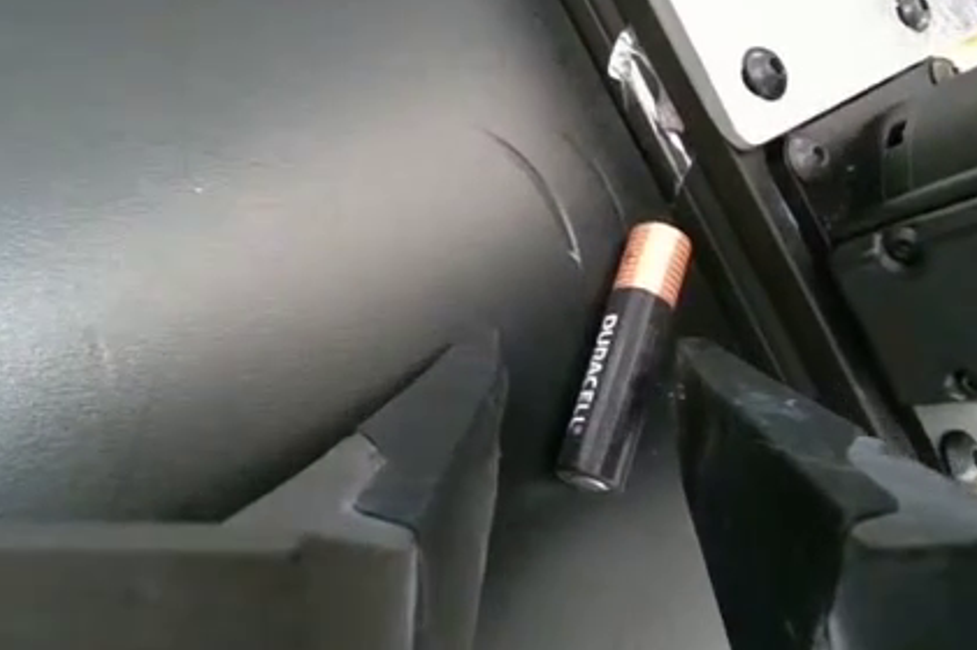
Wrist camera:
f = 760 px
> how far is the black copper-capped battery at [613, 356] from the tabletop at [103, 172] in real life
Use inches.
2.8 in
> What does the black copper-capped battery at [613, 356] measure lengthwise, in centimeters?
4.0 cm
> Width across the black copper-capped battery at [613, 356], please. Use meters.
0.010 m
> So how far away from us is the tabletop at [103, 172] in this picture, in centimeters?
9.0 cm
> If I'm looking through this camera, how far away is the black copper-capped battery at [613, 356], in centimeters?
10.7 cm
